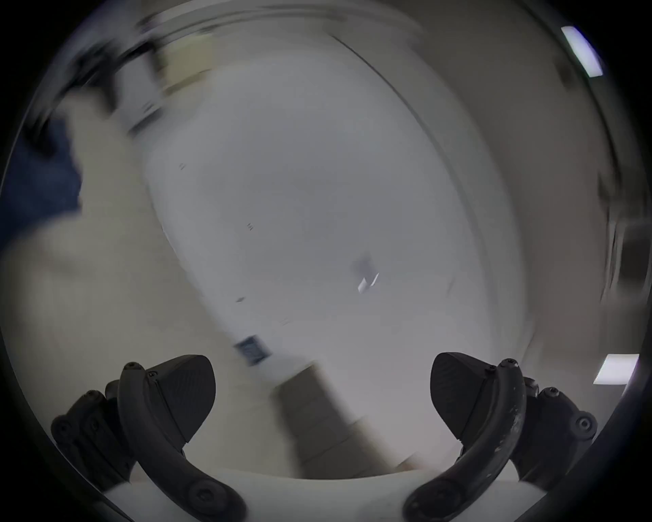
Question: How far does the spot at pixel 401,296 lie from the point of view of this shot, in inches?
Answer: 58.1

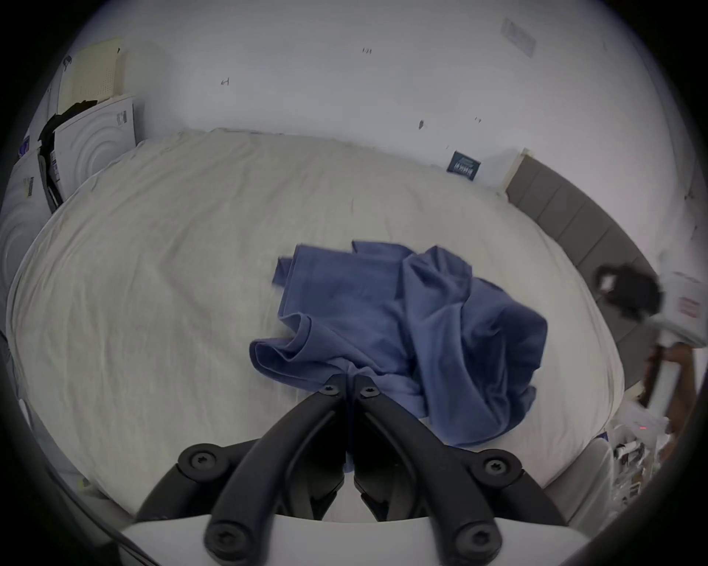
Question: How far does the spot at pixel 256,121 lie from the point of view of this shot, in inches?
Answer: 29.1

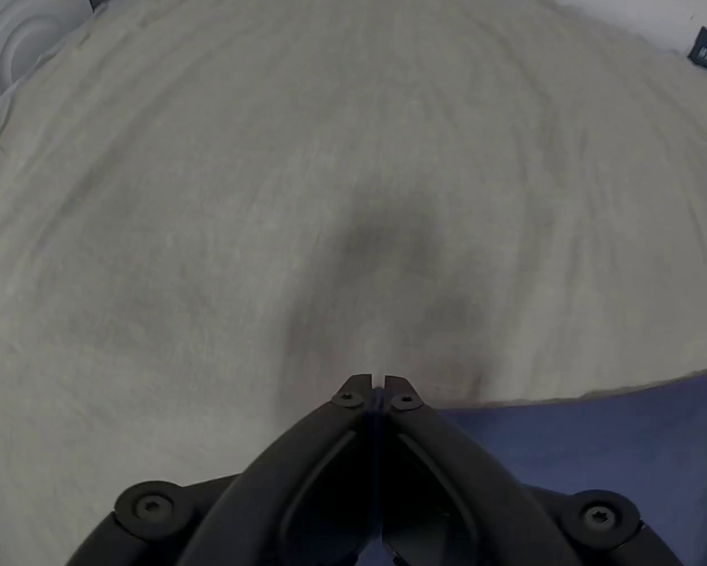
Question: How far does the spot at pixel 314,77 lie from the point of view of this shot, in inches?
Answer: 8.7

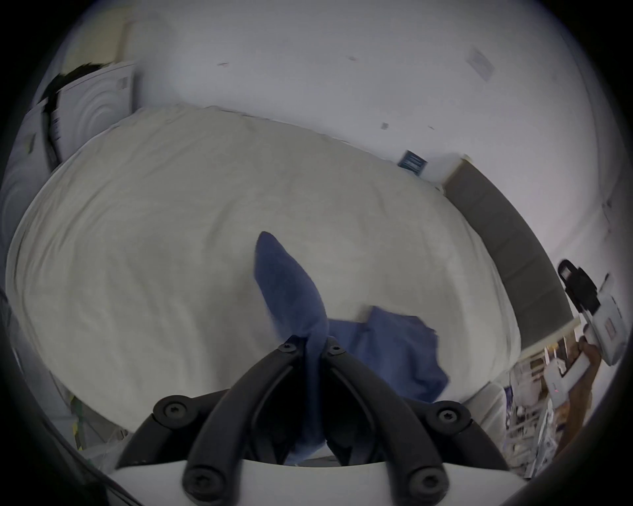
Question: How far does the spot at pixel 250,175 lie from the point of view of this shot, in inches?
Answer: 15.8

